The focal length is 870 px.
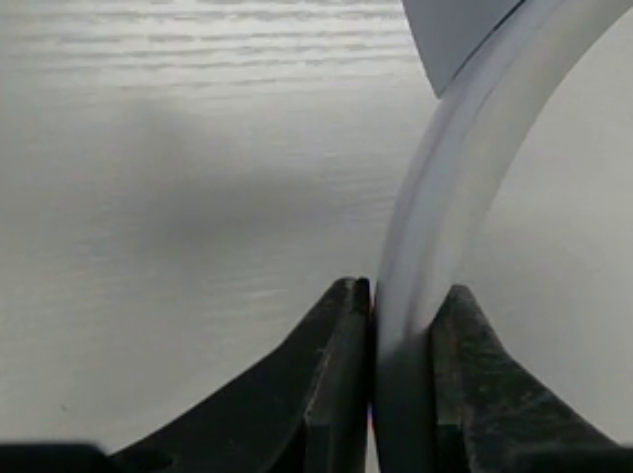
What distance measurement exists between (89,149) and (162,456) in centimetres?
18.3

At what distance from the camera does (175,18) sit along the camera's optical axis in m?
0.257

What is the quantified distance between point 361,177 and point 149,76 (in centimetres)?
7.1

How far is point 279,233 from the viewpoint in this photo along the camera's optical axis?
0.876ft

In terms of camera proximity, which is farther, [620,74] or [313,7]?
[620,74]

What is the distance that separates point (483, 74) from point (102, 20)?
16.0 centimetres

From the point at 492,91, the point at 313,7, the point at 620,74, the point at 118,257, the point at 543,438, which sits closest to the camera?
the point at 543,438

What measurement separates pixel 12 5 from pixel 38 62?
0.054 feet

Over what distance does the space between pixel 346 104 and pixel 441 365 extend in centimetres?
18.2

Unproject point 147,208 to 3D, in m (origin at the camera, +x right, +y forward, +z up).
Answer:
(-0.047, 0.254, 0.008)

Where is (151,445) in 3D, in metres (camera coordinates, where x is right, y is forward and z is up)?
(-0.015, 0.083, -0.019)

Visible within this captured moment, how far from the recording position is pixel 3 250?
0.791 feet

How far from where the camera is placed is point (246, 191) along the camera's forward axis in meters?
0.264

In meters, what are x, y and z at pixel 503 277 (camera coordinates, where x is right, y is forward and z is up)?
(0.064, 0.294, -0.014)

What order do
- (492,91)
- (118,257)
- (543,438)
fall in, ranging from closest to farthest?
(543,438), (492,91), (118,257)

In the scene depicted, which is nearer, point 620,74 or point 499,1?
point 499,1

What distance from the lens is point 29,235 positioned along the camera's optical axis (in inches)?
9.58

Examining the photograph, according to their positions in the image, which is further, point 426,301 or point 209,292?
point 209,292

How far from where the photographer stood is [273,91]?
0.267 meters

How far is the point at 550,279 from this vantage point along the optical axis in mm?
300

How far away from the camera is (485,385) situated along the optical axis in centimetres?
9.5

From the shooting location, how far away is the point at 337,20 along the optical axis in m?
0.274
